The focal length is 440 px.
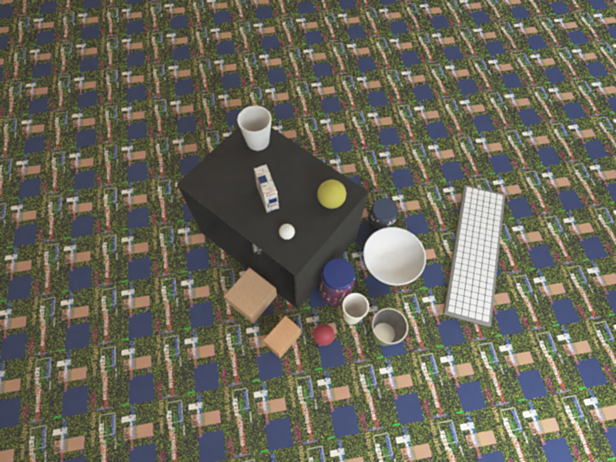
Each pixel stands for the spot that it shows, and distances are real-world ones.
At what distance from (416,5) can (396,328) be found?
1.319 metres

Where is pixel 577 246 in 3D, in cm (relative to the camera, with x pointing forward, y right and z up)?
(132.4, 81.5, -4.5)

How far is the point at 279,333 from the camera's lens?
1.138 meters

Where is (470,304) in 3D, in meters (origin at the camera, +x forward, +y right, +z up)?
(1.229, 0.456, -0.206)

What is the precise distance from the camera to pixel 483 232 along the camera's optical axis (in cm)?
132.1

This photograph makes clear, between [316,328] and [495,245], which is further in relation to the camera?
[495,245]

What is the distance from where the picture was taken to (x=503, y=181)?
1418 mm

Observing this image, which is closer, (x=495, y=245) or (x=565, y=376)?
(x=565, y=376)

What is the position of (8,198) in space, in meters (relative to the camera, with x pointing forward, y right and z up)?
(1.373, -0.937, 0.102)

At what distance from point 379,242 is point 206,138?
0.675m

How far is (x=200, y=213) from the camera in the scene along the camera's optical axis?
1.247 meters

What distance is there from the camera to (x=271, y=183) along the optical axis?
0.984 m

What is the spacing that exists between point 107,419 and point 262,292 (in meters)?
0.500

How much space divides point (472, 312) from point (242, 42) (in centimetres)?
125.9

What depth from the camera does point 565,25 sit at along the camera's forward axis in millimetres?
1725

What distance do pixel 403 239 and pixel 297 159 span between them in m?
0.412

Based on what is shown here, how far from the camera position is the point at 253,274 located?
3.940 feet

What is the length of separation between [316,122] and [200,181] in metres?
0.583

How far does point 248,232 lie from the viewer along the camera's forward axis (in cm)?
102.0

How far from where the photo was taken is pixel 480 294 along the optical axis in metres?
1.239
